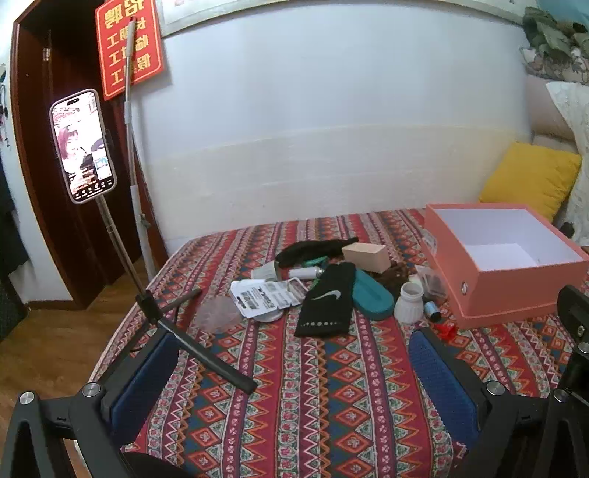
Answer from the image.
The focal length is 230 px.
At what distance from the camera does pixel (134,407) appear, in centimeters?
About 5.1 cm
Using depth, how far is pixel (444,364) from pixel (432,364), in centimeters?
About 0.9 cm
For this photo, is pixel (147,296) or pixel (430,336) closer to the camera?
Pixel (430,336)
Range to pixel (444,364), in centimeters?
About 6.8 cm
